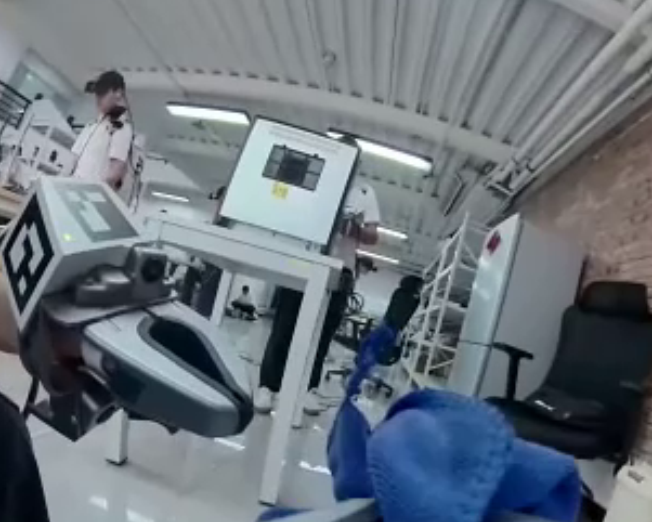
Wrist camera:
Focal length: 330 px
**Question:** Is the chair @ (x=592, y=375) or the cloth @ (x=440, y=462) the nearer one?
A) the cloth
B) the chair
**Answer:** A

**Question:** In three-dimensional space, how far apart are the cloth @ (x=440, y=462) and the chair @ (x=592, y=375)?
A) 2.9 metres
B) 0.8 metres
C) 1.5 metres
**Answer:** C

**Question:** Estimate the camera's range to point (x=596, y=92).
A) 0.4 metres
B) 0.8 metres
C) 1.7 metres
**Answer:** C

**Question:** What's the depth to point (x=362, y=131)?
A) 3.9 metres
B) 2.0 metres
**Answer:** A

